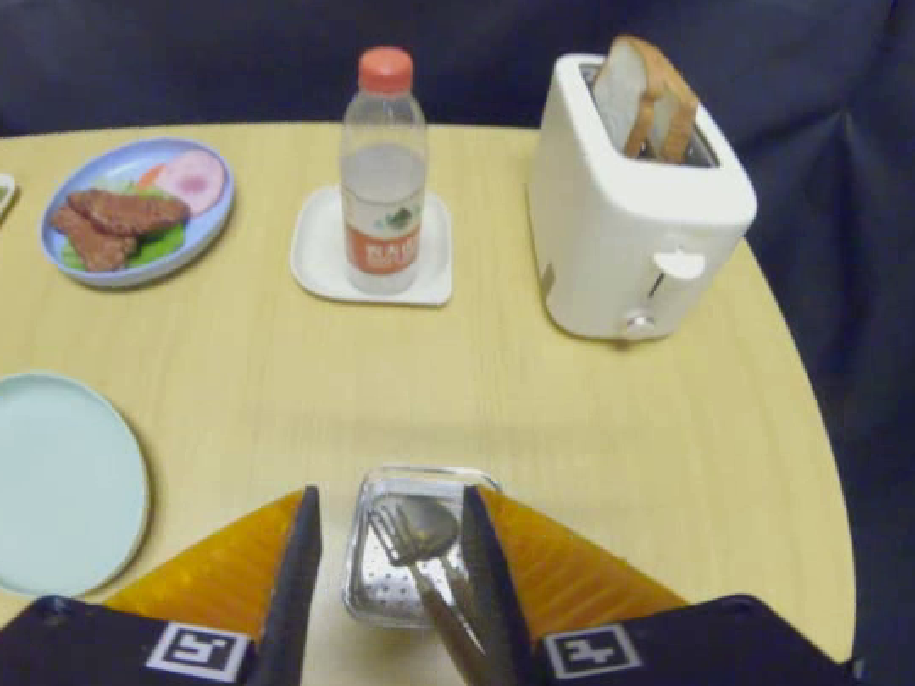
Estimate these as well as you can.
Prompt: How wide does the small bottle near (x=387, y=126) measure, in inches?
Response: Around 2 in, I'd say.

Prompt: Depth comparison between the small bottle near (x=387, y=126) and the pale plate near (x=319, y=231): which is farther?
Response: The pale plate.

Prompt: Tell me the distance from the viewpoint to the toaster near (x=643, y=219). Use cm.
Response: Around 31 cm.

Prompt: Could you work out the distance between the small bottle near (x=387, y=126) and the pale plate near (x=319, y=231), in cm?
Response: Roughly 21 cm.

